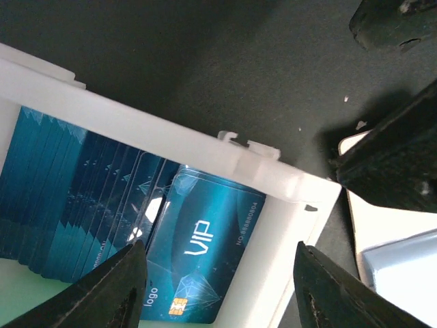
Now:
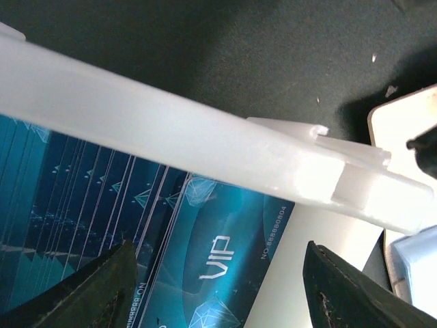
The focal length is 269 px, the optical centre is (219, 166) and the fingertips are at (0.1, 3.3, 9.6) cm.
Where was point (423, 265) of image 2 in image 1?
[387, 273]
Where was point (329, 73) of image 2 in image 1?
[309, 109]
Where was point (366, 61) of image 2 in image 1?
[339, 101]
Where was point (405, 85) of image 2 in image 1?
[373, 121]
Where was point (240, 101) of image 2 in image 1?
[238, 127]
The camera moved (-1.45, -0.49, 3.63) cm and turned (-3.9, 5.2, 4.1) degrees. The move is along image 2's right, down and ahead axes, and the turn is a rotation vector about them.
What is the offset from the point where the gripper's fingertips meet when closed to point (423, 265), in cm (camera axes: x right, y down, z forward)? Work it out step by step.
Match in image 1: (387, 273)
Lens distortion: small
Corrected for the turn = (387, 273) rotated by (3.9, -5.2, -4.1) degrees = (358, 237)
Disparity in x = 358 - 423 = -65 px
Pixels from centre = 358 - 219 = 139 px
Depth = (focal length * move right - pixels from centre * move ahead) / disparity = (269 * (-1.45) - 139 * 3.63) / (-65) = (-390.05 - 504.57) / (-65) = -894.62 / (-65) = 13.8 cm
Right of the camera: about 10.6 cm
Down from the camera: about 5.2 cm
Offset = (right, down, depth) - fingertips = (10.6, 5.2, 13.8) - (0.1, 3.3, 9.6) = (10.5, 1.9, 4.2) cm
Would closing now pinch that exact spot? no
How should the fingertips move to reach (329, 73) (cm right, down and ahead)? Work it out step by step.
Match in image 1: (309, 109)
Lens distortion: small
Corrected for the turn = (309, 109) rotated by (3.9, -5.2, -4.1) degrees = (279, 86)
Disparity in x = 279 - 329 = -50 px
Pixels from centre = 279 - 219 = 60 px
Depth = (focal length * move right - pixels from centre * move ahead) / disparity = (269 * (-1.45) - 60 * 3.63) / (-50) = (-390.05 - 217.8) / (-50) = -607.85 / (-50) = 12.2 cm
Right of the camera = (x - centre x) * depth / focal length = (329 - 219) * 12.2 / 269 = 5.0 cm
Down from the camera = (y - centre y) * depth / focal length = (73 - 166) * 12.2 / 269 = -4.2 cm
Offset = (right, down, depth) - fingertips = (5.0, -4.2, 12.2) - (0.1, 3.3, 9.6) = (4.9, -7.5, 2.6) cm
Would closing now pinch that exact spot? no
